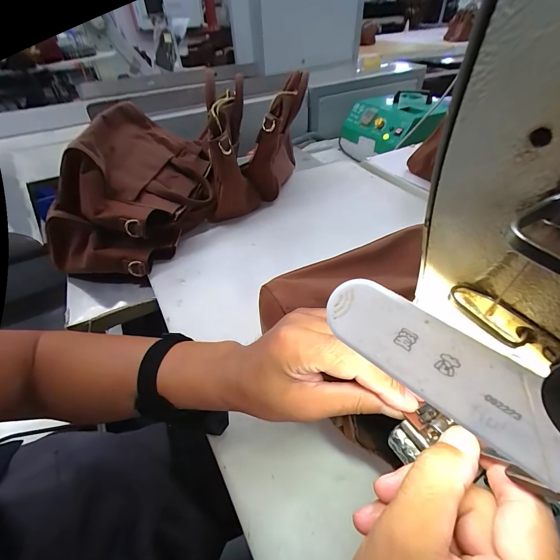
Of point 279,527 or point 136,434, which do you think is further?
point 136,434

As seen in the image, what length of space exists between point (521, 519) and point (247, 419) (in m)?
0.24

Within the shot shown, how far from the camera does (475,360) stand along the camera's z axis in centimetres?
8.4

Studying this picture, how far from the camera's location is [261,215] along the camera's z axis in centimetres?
62.6

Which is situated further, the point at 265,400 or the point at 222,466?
the point at 222,466

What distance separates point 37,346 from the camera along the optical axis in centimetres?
29.0

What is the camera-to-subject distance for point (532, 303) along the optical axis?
7.9cm

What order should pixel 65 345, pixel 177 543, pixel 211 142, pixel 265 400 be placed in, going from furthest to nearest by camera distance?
pixel 211 142
pixel 177 543
pixel 65 345
pixel 265 400

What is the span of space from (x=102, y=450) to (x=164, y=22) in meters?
1.99

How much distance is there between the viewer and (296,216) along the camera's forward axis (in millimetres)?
622

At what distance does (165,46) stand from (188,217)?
1621 millimetres

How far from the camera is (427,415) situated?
0.589ft

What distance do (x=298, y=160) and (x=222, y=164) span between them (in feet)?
1.41

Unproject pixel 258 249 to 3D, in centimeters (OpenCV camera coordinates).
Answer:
(-4.0, -5.7, 55.7)

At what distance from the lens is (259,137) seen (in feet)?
1.87

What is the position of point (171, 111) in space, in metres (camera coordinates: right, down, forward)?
(-0.420, -0.653, 1.154)

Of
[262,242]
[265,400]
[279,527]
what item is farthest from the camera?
[262,242]

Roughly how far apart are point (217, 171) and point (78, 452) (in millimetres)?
486

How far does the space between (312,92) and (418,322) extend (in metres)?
1.44

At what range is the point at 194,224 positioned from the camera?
574 millimetres

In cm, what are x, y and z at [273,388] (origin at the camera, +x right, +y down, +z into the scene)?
(-0.4, 7.3, 19.9)

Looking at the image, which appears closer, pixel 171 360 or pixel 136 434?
pixel 171 360

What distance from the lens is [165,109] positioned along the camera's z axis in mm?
1165
